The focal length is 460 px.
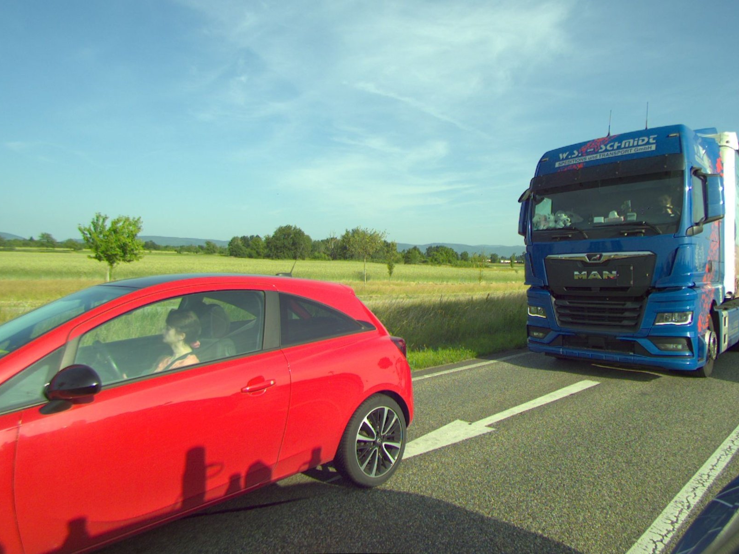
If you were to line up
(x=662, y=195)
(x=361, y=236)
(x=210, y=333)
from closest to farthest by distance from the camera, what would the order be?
(x=210, y=333) → (x=662, y=195) → (x=361, y=236)

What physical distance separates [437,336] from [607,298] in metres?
4.58

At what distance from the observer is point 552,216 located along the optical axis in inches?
300

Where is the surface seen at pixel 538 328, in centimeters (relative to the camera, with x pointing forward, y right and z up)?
(776, 283, -84)

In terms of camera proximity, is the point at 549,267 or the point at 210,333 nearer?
the point at 210,333

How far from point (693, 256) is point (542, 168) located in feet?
8.75

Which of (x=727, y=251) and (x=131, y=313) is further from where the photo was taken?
(x=727, y=251)

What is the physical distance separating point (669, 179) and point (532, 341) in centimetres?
307

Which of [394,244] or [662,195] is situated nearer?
[662,195]

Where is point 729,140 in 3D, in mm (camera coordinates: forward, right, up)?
(8197, 6328, 2310)

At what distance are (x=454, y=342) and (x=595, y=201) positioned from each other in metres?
4.11

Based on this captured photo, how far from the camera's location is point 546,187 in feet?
25.5

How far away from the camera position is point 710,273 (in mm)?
6917

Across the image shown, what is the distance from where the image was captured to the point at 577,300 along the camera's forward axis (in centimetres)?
732

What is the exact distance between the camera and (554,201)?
866 centimetres

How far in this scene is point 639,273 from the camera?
6599 mm

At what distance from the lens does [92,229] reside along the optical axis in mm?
24522

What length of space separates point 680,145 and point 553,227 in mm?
1987

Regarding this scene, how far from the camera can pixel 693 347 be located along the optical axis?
250 inches

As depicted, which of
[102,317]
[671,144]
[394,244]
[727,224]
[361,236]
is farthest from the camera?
[394,244]

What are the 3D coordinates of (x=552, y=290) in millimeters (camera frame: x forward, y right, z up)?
(8071, 3187, -217)

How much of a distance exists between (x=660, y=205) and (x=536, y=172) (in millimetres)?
1913

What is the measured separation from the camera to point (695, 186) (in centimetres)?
646
